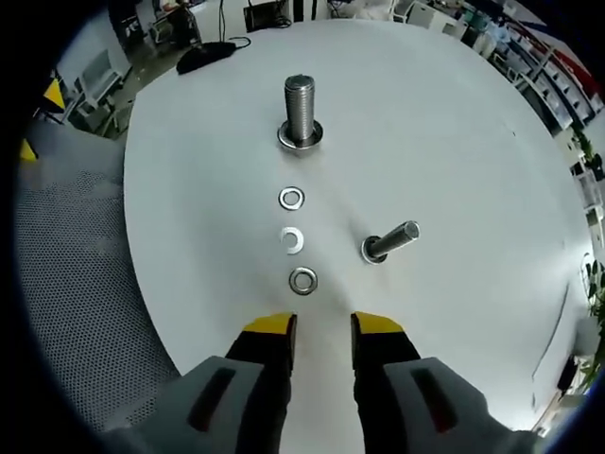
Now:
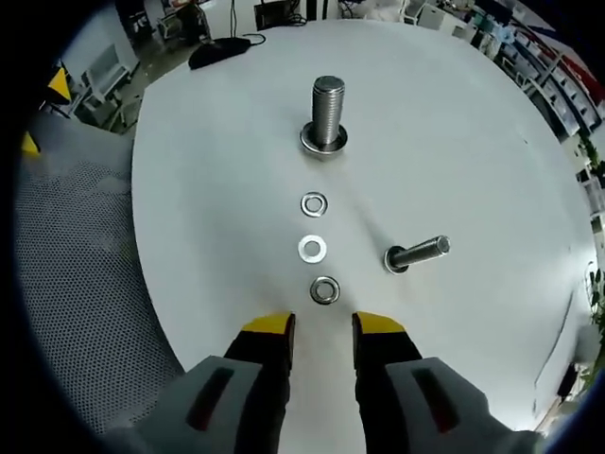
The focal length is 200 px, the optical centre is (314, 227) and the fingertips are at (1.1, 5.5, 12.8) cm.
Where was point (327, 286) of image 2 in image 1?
[305, 277]
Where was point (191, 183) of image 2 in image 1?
[179, 183]
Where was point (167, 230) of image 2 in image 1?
[158, 231]
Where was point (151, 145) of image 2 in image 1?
[142, 149]
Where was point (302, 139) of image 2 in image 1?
[280, 137]
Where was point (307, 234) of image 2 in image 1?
[285, 226]
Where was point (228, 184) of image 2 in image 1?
[212, 184]
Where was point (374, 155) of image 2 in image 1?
[352, 149]
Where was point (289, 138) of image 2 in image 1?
[269, 137]
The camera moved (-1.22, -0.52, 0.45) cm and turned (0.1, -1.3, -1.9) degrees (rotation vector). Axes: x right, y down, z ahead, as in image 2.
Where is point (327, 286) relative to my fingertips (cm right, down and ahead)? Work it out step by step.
Match in image 1: (305, 277)
Lens distortion: small
Without the rotation = (305, 277) rotated by (-0.1, 1.3, 1.9) degrees = (308, 277)
Shift in x = 308 - 327 = -19 px
Pixels from centre = 308 - 314 = -6 px
Depth = (focal length * move right - pixels from centre * move ahead) / shift = (200 * (-1.22) - (-6) * 0.45) / (-19) = (-244 - (-2.7)) / (-19) = -241.3 / (-19) = 12.7 cm
Right of the camera ≈ 0.9 cm
Down from the camera ≈ 3.9 cm
Offset = (right, down, depth) - fingertips = (0.9, 3.9, 12.7) - (1.1, 5.5, 12.8) = (-0.2, -1.6, -0.1) cm
Between the fingers? maybe
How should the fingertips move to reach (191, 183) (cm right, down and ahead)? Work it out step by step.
Match in image 1: (179, 183)
Lens distortion: too large to triangulate
Estimated depth ≈ 14.8 cm
Right of the camera ≈ -10.7 cm
Down from the camera ≈ -3.9 cm
Offset = (right, down, depth) - fingertips = (-10.7, -3.9, 14.8) - (1.1, 5.5, 12.8) = (-11.8, -9.4, 2.0) cm
Between the fingers? no
